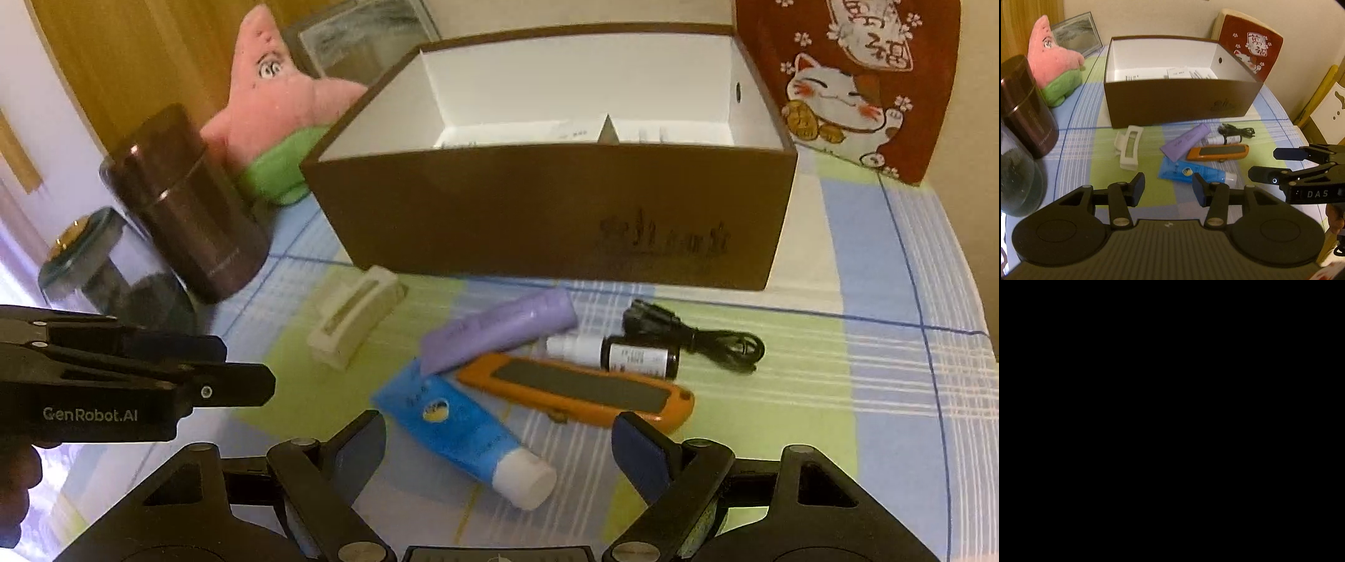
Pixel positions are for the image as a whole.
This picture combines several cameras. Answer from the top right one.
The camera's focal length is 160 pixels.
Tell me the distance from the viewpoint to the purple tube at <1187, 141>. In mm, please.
It's roughly 314 millimetres from the lens.
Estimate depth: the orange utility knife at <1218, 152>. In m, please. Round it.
0.31 metres from the camera.
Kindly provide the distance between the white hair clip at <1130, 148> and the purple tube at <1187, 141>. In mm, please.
Straight line: 111 millimetres.
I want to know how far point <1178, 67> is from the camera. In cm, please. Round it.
Its depth is about 51 centimetres.
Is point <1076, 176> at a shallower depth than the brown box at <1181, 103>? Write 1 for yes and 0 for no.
1
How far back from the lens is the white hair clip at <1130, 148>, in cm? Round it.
Roughly 28 centimetres from the viewpoint.
